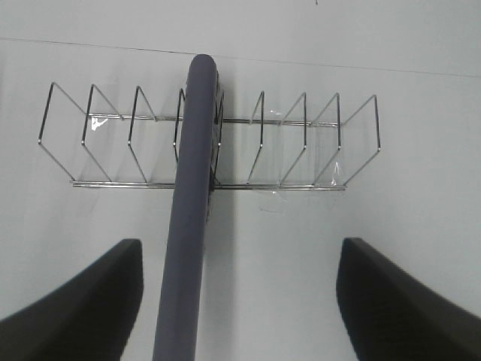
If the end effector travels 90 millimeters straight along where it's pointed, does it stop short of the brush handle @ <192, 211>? yes
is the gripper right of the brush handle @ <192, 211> yes
